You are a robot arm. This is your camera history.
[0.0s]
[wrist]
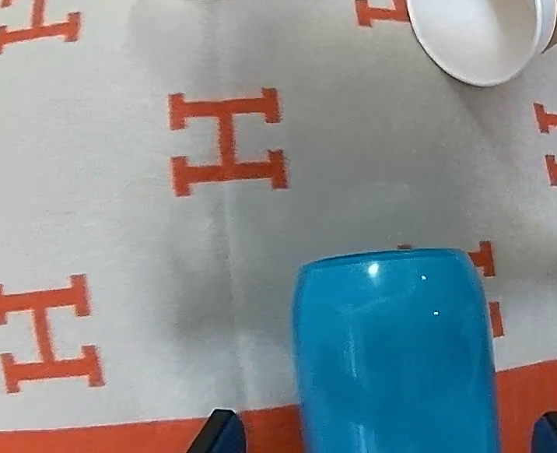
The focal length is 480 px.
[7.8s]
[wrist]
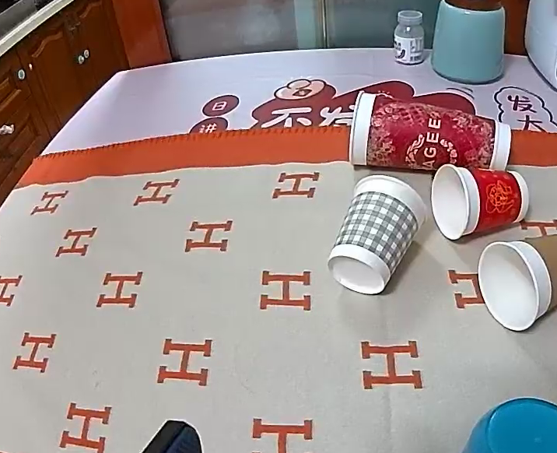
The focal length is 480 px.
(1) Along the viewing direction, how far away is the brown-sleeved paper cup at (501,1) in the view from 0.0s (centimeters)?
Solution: 16.5 cm
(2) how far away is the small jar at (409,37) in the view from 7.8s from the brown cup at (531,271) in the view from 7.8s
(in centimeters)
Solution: 52.2 cm
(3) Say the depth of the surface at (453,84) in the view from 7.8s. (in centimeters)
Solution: 67.8 cm
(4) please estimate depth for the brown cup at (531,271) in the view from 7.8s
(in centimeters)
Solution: 31.8 cm
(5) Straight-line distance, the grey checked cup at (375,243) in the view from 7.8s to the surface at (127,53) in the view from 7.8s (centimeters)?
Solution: 74.2 cm
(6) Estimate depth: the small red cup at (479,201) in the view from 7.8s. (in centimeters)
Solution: 40.2 cm
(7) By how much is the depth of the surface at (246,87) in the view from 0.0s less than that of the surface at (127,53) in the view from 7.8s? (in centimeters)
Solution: 69.9 cm
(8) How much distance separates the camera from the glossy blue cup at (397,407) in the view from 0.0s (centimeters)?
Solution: 12.7 cm
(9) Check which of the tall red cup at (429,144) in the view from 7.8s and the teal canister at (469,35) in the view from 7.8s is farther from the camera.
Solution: the teal canister
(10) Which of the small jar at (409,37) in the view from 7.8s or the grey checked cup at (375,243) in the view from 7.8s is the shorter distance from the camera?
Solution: the grey checked cup
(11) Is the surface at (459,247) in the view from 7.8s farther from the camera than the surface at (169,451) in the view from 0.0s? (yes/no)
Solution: yes
